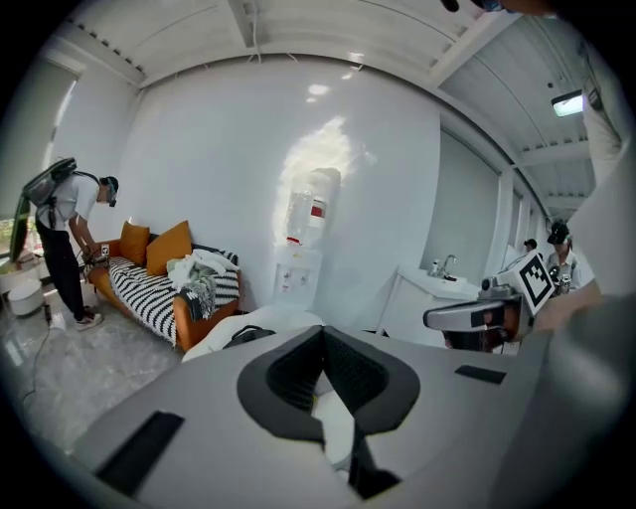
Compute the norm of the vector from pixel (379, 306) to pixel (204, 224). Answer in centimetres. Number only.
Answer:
178
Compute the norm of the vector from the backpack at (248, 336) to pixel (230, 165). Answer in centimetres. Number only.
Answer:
128
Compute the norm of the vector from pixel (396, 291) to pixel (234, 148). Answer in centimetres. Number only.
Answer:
188
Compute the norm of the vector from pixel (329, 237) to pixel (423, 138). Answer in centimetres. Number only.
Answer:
135
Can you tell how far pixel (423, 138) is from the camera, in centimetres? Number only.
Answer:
105
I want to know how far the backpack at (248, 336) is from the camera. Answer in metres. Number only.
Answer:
0.59
